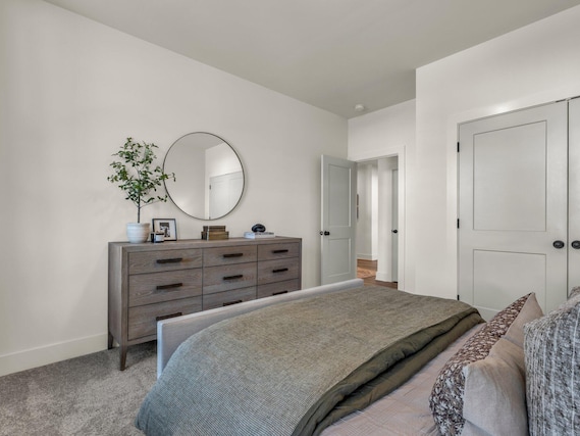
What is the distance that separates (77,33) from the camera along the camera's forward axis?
7.75 ft

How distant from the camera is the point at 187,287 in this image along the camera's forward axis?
2.43m

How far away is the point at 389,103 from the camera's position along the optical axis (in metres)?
4.15

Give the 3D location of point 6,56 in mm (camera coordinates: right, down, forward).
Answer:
(-2016, -1145, 2077)

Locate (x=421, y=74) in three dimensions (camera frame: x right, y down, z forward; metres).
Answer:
(1.38, -1.51, 3.19)

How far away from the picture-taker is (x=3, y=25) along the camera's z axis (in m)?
2.07

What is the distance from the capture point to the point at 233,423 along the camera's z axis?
84 cm

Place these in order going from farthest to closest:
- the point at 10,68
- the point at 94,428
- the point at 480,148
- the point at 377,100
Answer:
1. the point at 377,100
2. the point at 480,148
3. the point at 10,68
4. the point at 94,428

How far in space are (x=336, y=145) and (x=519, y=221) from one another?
262 cm

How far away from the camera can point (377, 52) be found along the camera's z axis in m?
2.91

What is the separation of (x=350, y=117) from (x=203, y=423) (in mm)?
4566

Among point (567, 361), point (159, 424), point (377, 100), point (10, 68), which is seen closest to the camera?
point (567, 361)

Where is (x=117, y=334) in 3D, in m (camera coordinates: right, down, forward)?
(-1.31, 0.88, 2.25)

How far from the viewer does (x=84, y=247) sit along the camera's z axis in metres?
2.39

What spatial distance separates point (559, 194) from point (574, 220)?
8.5 inches

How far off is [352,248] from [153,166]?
3020 mm

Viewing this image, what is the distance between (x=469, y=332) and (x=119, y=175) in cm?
266

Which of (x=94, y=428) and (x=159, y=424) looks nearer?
(x=159, y=424)

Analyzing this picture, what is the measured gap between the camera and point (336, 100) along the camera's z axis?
4065 millimetres

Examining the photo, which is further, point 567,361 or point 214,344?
point 214,344

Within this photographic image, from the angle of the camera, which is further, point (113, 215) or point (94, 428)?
point (113, 215)

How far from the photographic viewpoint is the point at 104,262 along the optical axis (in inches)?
97.7

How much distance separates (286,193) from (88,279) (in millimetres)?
2379
